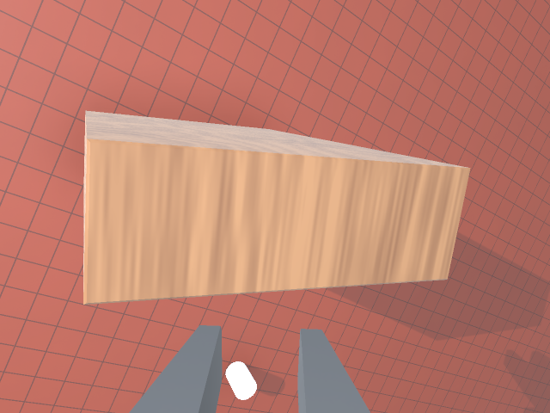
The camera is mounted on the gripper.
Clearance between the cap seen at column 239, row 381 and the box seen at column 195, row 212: 6 inches
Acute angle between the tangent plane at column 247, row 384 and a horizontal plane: 2 degrees
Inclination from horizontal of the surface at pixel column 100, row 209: 0 degrees
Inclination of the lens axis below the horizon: 63 degrees
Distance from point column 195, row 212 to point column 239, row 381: 11 inches
